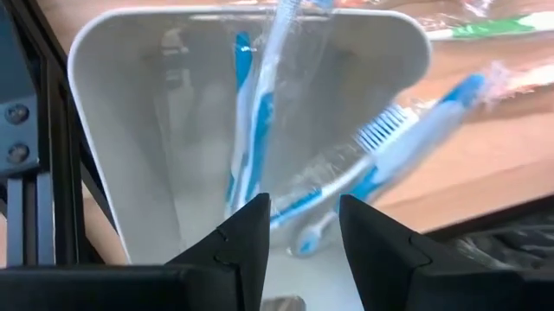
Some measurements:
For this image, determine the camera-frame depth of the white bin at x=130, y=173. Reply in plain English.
Maybe 14.0 cm.
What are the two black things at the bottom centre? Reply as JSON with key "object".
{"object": "gripper fingers"}
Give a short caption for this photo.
Gripper above wrapped toothbrushes
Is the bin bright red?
No, the bin is white or light grey.
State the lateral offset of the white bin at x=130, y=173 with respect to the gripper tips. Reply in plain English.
About 8.5 cm left.
